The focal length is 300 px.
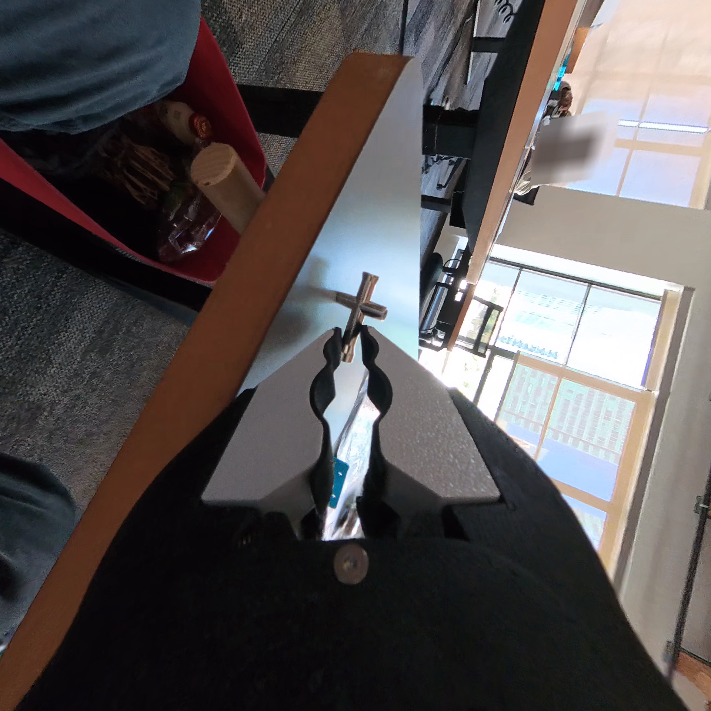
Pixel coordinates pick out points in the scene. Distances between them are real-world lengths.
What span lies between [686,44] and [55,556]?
736.0 centimetres

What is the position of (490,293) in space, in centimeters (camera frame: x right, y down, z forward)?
(178.8, -81.9, 394.1)

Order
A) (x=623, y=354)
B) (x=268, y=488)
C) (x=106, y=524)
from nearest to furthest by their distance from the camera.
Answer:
(x=268, y=488), (x=106, y=524), (x=623, y=354)

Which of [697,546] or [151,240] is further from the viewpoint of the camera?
[697,546]

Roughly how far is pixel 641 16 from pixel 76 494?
782.0cm

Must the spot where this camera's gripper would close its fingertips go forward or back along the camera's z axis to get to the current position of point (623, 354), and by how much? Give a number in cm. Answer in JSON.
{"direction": "forward", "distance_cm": 318.3}

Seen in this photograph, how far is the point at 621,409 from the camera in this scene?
319.2cm

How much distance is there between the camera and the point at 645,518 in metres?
2.702

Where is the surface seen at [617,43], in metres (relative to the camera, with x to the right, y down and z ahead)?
(3.709, -4.410, 4.217)

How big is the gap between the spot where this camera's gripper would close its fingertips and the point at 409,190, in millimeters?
112

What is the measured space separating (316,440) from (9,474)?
368 mm

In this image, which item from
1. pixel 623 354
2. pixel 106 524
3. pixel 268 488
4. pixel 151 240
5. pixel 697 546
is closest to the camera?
pixel 268 488

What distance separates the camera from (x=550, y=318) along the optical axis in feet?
12.025

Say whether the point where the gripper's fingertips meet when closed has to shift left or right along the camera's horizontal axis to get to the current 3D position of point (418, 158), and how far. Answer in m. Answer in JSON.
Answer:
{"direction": "right", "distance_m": 0.041}

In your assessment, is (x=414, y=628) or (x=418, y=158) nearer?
(x=414, y=628)

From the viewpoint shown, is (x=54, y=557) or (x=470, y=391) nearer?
(x=54, y=557)

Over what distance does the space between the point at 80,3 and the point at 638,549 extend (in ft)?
13.543

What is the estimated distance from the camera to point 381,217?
0.169 m

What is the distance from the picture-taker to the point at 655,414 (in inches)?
114.69

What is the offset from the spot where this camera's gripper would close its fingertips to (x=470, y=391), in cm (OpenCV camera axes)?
(139.8, 45.6, 346.9)

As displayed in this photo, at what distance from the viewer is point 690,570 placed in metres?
2.186

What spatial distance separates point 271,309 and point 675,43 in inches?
282.19

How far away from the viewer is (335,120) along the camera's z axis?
128 millimetres

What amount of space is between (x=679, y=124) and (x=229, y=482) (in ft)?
20.295

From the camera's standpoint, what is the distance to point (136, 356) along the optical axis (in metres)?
0.807

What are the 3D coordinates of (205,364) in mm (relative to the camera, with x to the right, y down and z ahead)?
(-53, 3, 106)

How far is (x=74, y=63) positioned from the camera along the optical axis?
173 millimetres
